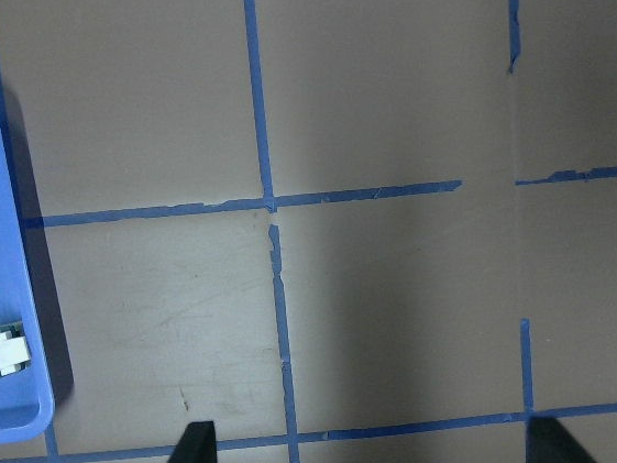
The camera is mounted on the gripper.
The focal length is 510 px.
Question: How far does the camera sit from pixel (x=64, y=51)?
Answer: 47.9 centimeters

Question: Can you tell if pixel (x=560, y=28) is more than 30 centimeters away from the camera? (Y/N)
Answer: Y

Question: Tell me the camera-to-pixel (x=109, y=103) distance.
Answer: 48.3 centimeters

